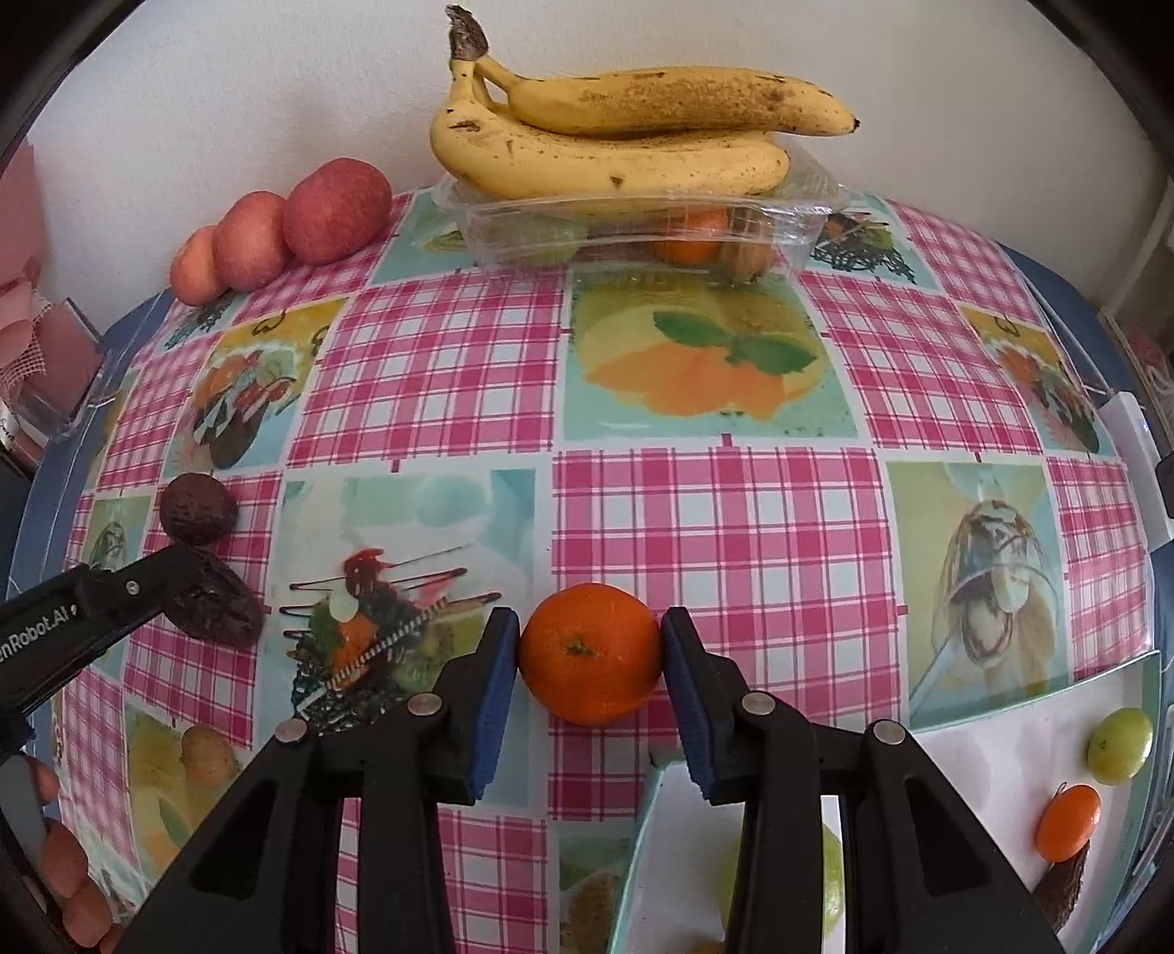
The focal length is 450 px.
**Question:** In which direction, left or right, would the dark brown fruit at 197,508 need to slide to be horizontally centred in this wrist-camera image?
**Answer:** Right

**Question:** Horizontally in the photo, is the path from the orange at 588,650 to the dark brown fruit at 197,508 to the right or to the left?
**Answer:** Left

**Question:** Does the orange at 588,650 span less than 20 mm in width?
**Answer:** No

